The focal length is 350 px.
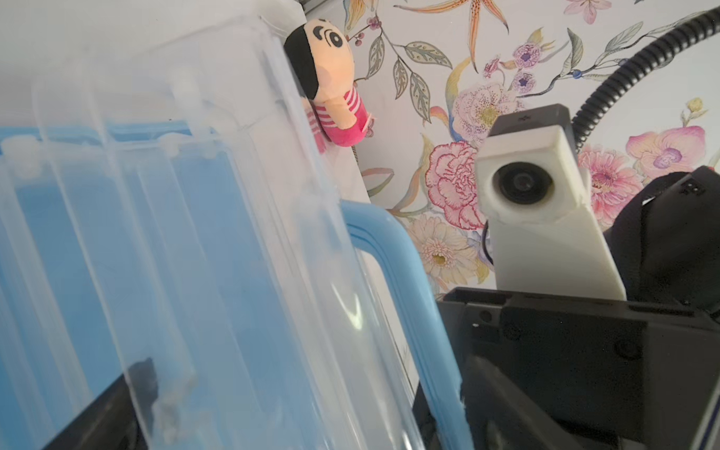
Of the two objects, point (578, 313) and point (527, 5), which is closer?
point (578, 313)

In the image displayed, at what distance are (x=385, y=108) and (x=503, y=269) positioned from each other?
21.41 inches

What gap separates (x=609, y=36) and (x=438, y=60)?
0.792ft

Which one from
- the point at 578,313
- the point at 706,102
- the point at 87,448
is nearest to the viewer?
the point at 87,448

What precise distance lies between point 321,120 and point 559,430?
1.590 feet

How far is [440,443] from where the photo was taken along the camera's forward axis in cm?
13.3

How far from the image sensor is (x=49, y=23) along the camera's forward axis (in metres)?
0.19

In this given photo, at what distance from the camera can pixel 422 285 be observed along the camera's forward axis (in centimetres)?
12.5

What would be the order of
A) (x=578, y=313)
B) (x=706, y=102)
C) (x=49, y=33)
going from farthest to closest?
(x=706, y=102)
(x=49, y=33)
(x=578, y=313)

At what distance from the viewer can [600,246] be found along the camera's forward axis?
0.16 metres

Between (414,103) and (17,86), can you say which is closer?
(17,86)

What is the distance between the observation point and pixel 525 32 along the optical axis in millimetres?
582

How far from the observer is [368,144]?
2.299ft

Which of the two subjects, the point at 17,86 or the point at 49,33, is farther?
the point at 49,33

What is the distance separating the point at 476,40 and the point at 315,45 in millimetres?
325

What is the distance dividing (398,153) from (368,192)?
9.6 centimetres

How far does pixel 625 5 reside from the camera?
54.0cm

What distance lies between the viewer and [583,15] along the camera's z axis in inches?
21.90

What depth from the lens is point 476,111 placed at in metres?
0.63

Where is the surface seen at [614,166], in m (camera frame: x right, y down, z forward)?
(0.384, -0.090, 0.597)

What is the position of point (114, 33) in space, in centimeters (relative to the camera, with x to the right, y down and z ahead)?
(-18.8, -13.7, 23.5)

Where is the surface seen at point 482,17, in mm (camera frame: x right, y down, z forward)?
(202, -328, 593)
